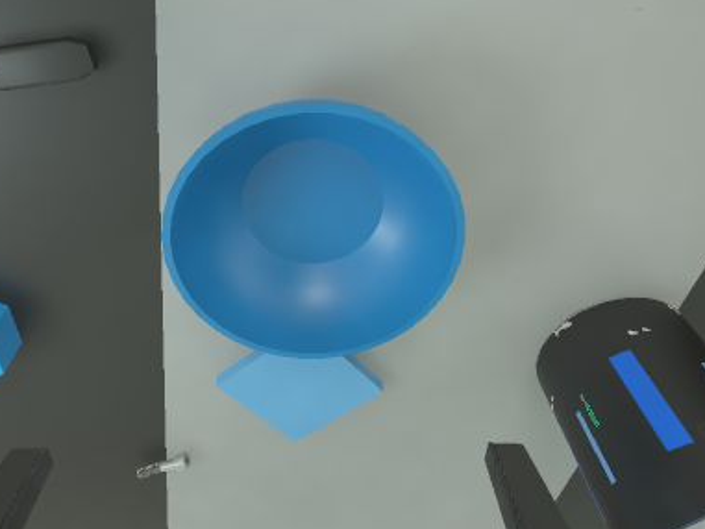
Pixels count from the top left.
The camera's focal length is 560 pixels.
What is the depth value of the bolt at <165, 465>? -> 30.9cm
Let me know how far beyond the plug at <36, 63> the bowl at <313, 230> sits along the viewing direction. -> 5.0cm
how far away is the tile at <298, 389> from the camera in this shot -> 28.0cm
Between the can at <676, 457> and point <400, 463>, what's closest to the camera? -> the can at <676, 457>
